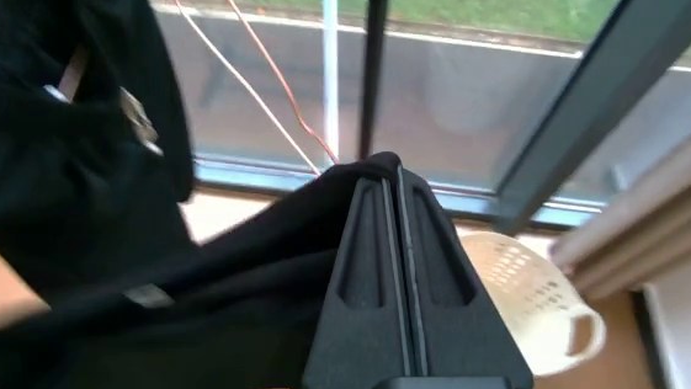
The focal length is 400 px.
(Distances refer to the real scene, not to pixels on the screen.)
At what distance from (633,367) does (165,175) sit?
4.115 feet

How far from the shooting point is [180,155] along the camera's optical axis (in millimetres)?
659

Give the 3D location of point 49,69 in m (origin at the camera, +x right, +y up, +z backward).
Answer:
(-0.324, 0.137, -0.451)

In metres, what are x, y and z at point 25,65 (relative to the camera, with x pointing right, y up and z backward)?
(-0.338, 0.136, -0.435)

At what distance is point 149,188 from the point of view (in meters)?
0.567

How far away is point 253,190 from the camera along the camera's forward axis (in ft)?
4.154

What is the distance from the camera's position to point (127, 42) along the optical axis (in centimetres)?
52.0

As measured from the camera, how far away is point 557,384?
3.406ft

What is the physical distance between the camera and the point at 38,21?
44.6 centimetres

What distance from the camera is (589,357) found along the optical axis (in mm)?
990

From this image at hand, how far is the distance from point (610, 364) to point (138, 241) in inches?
47.14

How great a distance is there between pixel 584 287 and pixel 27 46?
52.73 inches

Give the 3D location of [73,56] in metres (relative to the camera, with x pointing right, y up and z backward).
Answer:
(-0.309, 0.158, -0.467)

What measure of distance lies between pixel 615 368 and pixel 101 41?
1347 millimetres

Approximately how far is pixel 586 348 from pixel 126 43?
1.214m

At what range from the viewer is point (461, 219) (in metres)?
1.421

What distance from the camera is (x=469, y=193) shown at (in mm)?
1412
